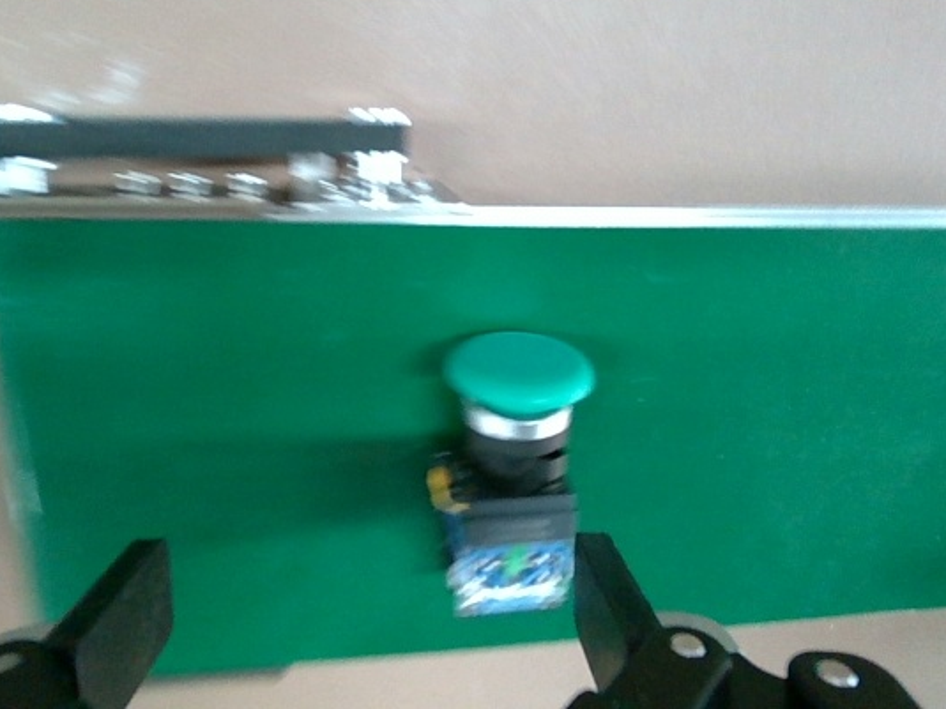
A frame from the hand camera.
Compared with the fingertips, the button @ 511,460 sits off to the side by 3.6 centimetres to the right.
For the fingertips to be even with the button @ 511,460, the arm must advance 2.8 centimetres.
